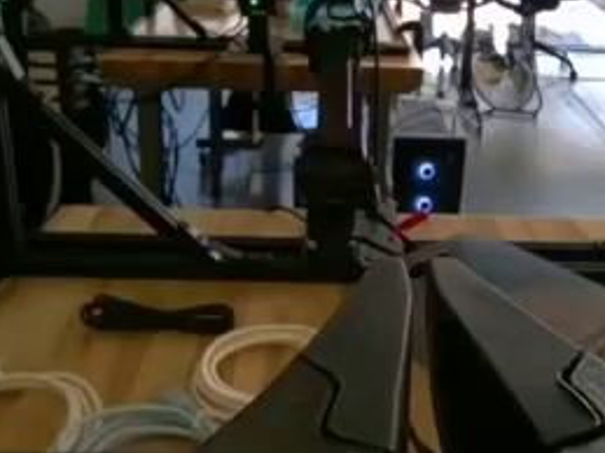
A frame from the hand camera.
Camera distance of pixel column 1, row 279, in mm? approximately 851 mm
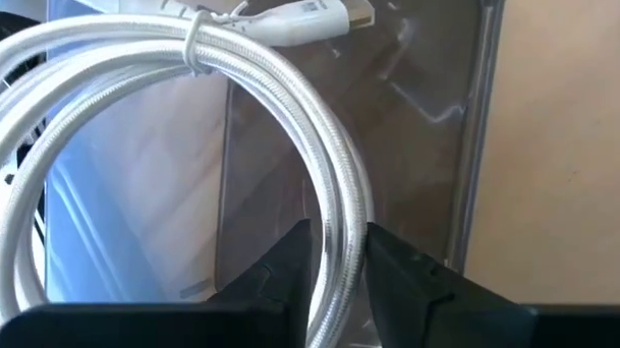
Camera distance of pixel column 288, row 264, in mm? approximately 75 mm
